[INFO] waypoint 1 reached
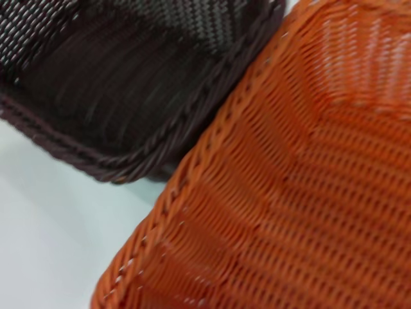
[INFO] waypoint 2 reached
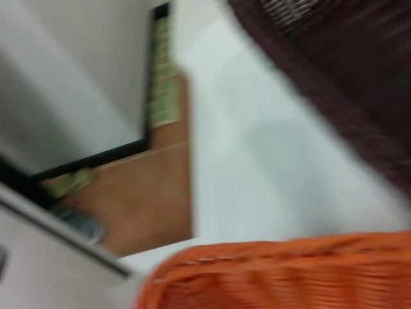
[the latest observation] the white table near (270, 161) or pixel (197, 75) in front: white table near (270, 161)
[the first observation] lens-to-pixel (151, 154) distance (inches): 8.9
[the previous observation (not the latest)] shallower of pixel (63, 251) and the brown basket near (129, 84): pixel (63, 251)
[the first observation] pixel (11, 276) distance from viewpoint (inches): 11.8
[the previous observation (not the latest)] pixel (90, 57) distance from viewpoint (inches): 15.7
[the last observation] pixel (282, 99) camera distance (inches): 14.0
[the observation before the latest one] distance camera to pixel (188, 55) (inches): 14.8
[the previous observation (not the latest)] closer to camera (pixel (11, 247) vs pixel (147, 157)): pixel (147, 157)
